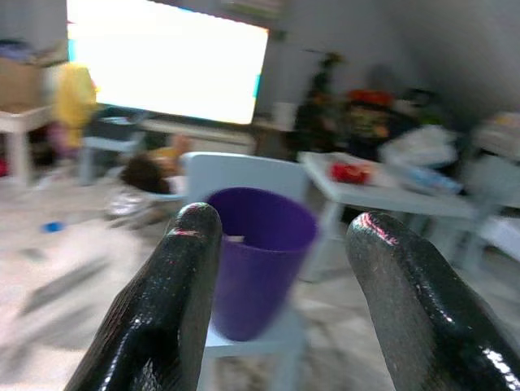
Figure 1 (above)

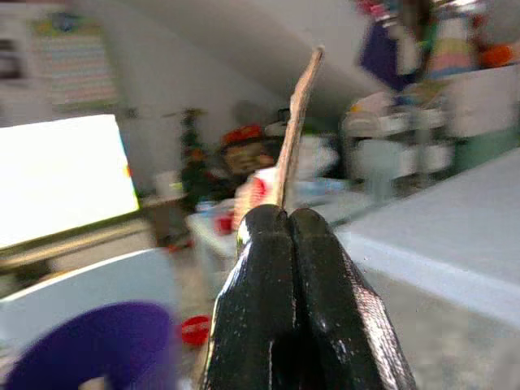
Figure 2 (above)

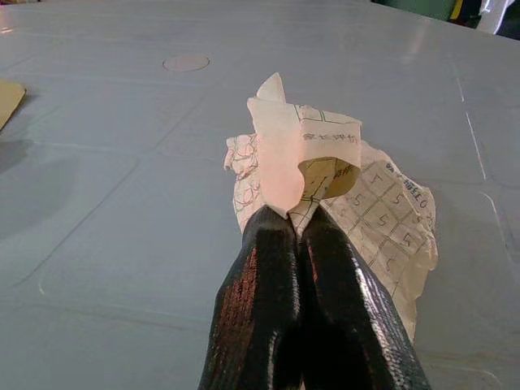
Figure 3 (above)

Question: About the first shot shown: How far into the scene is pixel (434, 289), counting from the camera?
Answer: ~6 cm

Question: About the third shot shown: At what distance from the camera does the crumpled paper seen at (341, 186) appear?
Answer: ~9 cm

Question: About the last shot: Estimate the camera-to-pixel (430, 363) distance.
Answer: ~11 cm

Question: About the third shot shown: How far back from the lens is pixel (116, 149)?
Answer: ~21 cm

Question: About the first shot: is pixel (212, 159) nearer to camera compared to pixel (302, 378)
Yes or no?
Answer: yes

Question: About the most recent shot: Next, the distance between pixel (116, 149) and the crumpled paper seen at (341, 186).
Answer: ~17 cm

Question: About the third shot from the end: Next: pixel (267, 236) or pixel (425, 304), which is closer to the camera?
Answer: pixel (425, 304)

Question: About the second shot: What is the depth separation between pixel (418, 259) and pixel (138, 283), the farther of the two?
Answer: ~45 cm

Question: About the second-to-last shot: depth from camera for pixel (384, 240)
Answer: ~43 cm

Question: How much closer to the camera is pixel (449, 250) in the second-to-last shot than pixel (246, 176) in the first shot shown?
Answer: 54 cm

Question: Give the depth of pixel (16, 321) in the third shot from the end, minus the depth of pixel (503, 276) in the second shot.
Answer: 69 cm

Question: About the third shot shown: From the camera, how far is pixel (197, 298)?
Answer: ~13 cm

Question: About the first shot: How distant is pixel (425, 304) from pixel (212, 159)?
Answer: ~85 cm

